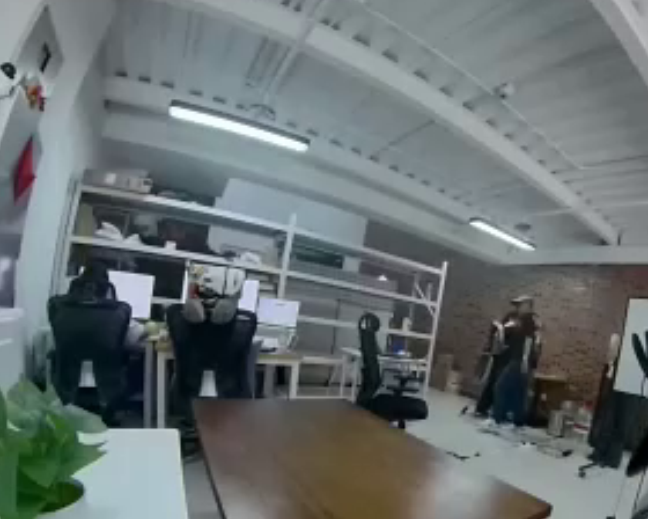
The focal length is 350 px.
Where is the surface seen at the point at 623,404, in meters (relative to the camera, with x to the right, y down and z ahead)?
(2.733, 1.229, 2.253)

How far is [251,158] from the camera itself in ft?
13.754

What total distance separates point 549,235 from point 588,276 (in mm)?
882

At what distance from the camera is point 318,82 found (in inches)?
121.18

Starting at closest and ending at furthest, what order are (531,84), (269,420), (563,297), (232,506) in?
(232,506)
(269,420)
(531,84)
(563,297)

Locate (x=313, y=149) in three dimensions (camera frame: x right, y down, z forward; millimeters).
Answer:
(-140, -1168, 4050)

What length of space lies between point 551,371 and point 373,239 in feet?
10.723

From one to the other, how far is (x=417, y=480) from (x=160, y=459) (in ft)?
1.775

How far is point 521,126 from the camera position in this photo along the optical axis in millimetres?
2674

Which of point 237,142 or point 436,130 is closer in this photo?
point 436,130

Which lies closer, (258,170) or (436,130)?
(436,130)

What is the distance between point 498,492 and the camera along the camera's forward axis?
57.8 centimetres

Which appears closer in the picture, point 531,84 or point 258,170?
point 531,84

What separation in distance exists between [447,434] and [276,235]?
2.769 metres

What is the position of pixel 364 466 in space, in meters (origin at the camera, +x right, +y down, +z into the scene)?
(0.065, 0.468, 0.724)

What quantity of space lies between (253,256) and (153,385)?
4.815 ft

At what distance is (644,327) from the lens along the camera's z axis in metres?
2.042

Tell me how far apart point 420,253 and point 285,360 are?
11.397 ft

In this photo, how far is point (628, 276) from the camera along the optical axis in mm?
3292

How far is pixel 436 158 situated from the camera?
12.410 ft

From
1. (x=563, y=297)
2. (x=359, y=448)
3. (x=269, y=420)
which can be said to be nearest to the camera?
(x=359, y=448)

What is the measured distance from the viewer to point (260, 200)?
4916 mm

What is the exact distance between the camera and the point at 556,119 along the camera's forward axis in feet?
7.839
